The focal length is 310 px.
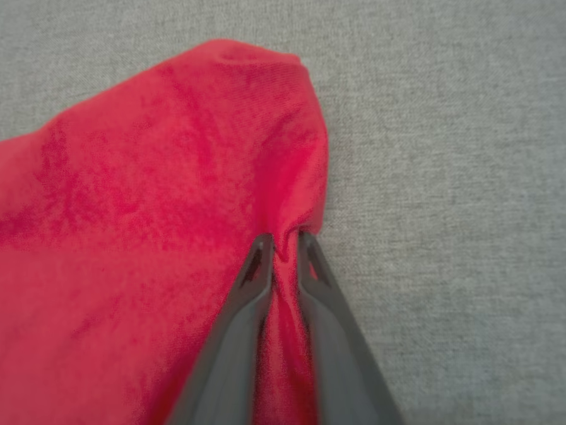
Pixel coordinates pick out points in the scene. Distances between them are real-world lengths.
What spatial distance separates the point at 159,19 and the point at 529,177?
16.3 centimetres

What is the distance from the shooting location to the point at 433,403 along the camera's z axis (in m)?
0.09

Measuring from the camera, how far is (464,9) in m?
0.12

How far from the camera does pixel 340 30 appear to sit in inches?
4.98

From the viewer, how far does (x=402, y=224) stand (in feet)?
0.34

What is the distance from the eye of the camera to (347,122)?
0.377 ft

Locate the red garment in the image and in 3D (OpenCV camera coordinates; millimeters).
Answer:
(89, 242), at (-68, 11, 106)

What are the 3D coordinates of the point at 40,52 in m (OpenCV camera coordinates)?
(-0.121, -0.080, 0.146)

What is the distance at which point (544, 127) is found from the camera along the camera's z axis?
0.11 meters

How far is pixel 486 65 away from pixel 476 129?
27mm

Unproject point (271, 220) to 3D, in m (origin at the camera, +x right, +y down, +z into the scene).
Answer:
(-0.004, 0.003, 0.100)

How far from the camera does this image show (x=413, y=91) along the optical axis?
115 mm

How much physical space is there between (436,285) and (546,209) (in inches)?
1.70

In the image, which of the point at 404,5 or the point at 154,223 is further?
the point at 404,5

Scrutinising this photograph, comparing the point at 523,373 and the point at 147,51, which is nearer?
the point at 523,373

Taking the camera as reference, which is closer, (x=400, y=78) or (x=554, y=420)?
(x=554, y=420)

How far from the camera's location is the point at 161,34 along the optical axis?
0.14m

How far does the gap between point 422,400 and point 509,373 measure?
0.03m
